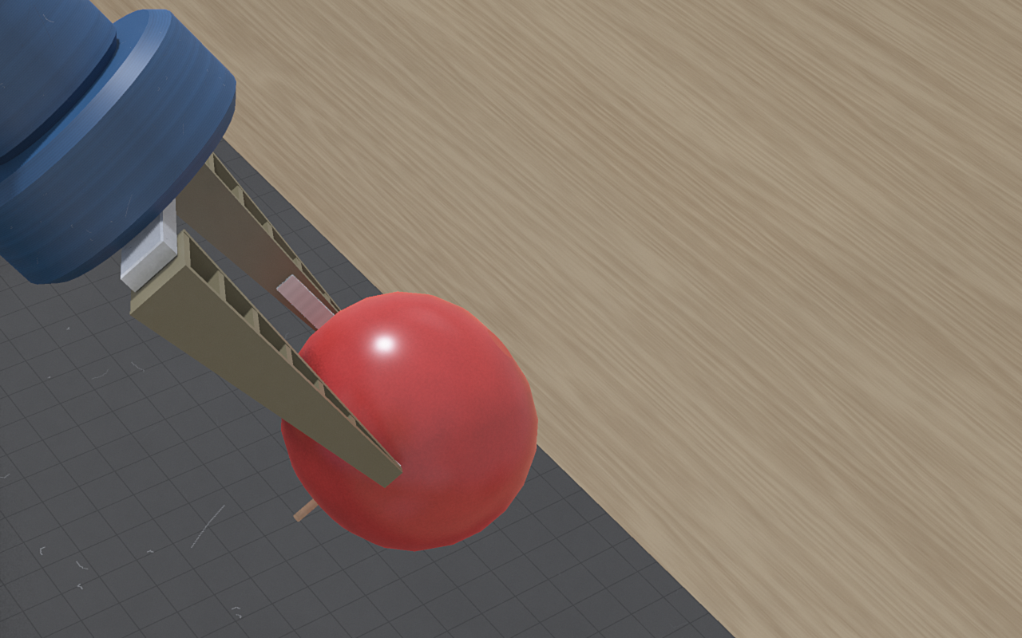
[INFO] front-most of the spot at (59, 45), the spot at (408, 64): the spot at (59, 45)
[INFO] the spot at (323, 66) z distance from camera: 2.739 metres
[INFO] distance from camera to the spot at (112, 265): 0.944 metres
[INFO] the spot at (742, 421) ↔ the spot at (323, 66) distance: 0.825 metres
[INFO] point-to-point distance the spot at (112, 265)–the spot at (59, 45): 0.421 metres
